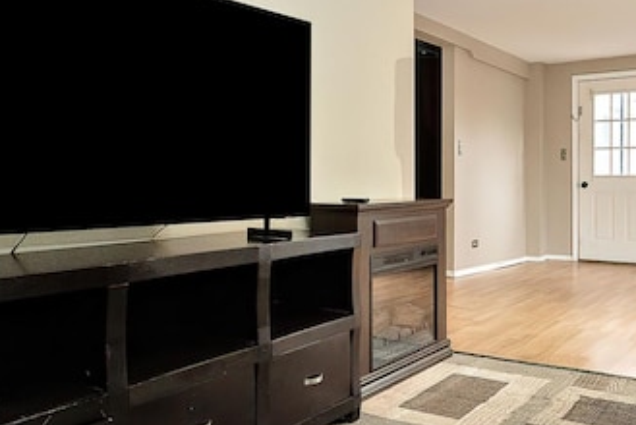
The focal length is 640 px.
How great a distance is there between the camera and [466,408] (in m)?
2.55

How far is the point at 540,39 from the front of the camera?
19.4 feet

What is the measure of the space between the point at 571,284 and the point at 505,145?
192 cm

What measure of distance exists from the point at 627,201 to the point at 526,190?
113 centimetres

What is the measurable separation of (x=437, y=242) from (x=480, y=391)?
2.49 ft

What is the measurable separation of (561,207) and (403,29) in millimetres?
4467

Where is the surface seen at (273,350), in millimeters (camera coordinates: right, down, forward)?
(-131, 443, 2137)

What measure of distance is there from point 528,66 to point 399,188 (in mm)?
4381

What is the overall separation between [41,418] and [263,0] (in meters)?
1.78

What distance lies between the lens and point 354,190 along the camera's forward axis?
3.16 meters

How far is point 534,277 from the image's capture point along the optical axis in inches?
234

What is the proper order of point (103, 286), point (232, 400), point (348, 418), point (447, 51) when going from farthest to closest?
point (447, 51), point (348, 418), point (232, 400), point (103, 286)

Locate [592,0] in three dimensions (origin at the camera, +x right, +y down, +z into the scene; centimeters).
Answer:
(212, -164, 460)

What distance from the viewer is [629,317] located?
4076mm

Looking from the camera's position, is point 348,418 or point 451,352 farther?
point 451,352

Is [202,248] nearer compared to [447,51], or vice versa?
[202,248]

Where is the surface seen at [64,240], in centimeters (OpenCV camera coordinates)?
(-75, 8, 208)

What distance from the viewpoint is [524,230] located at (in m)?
7.18

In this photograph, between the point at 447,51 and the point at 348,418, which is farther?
the point at 447,51

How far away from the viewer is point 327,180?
300 cm

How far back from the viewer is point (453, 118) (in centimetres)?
585

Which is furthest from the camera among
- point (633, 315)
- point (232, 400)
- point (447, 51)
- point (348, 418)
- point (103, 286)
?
point (447, 51)

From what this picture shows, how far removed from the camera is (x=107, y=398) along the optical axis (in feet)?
5.48
